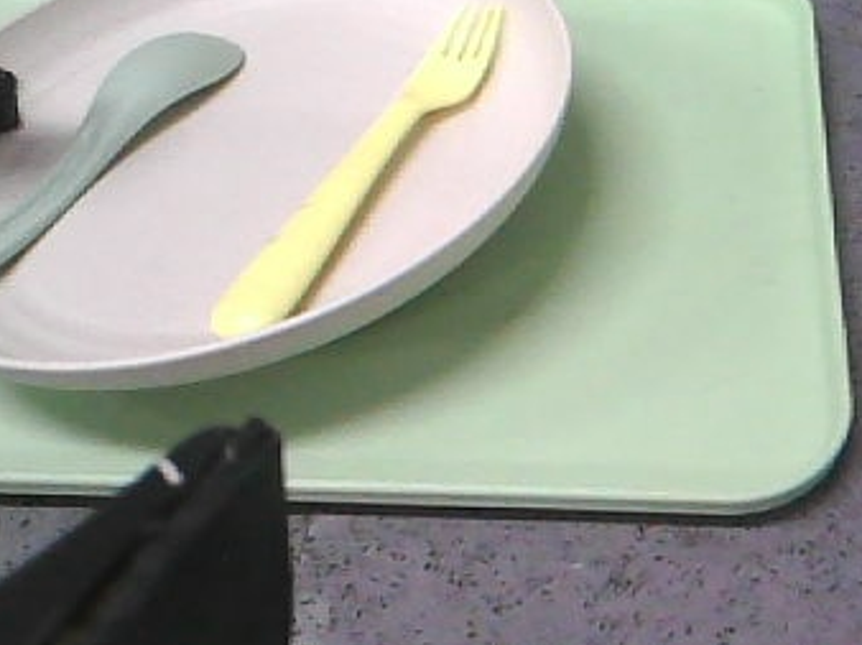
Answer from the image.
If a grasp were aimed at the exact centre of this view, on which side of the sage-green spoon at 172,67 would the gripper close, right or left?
right

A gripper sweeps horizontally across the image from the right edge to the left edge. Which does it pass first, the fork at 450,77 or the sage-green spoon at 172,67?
the fork

